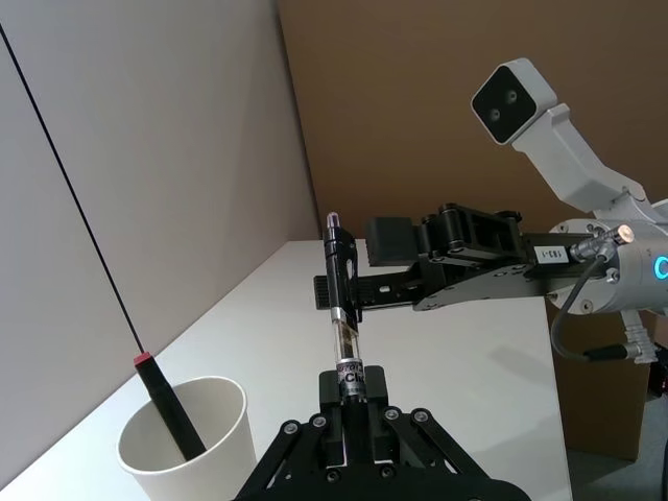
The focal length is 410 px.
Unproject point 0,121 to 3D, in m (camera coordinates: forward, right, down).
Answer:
(0.408, -0.336, -0.124)

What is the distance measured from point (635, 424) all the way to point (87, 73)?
1229 mm

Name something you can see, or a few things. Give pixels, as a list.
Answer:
- black-and-clear ballpoint pen [341, 303]

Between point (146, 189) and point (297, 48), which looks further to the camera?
point (297, 48)

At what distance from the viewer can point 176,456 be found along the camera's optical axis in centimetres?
31.3

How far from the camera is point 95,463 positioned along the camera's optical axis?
0.413 meters

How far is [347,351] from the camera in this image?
0.173m

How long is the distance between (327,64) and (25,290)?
661 mm

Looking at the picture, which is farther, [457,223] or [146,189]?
[146,189]

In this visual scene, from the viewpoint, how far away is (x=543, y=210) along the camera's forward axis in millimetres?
802

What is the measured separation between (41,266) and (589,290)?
1.674ft

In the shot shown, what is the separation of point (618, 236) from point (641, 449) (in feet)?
3.661

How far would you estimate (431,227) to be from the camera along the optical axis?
158 millimetres

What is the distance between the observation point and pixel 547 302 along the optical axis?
858 millimetres

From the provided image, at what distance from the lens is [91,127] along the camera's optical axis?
1.628 feet

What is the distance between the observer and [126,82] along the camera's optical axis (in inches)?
21.14

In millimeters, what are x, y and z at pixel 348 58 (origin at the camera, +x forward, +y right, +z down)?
(818, 25, -372)

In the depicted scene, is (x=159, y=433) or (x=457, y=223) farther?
(x=159, y=433)
